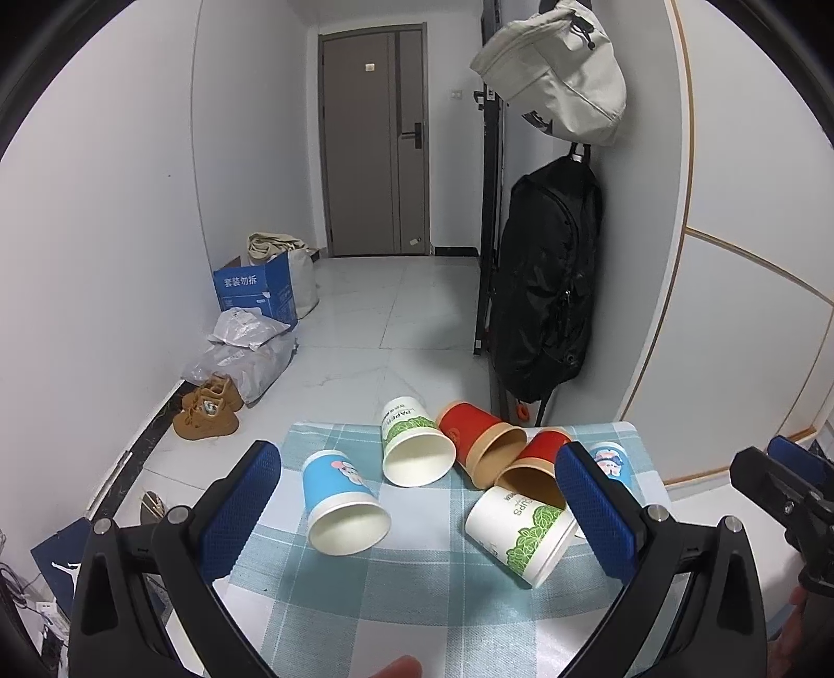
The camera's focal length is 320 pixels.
Determine whether the white-green cup at pixel [414, 444] is narrower than 1 in.
A: No
B: Yes
-> A: No
How far is the blue box at pixel [255, 292] from the blue cartoon cup at pixel [341, 504]?
A: 48.2 in
B: 76.3 in
C: 120.7 in
D: 191.0 in
-> A: 48.2 in
Between the black backpack and the blue-checked cloth, what's closest to the camera?
A: the blue-checked cloth
B: the black backpack
-> A: the blue-checked cloth
How far does the white-green cup at pixel [414, 444] extend at its longest?
A: 1.6 in
B: 3.6 in
-> B: 3.6 in
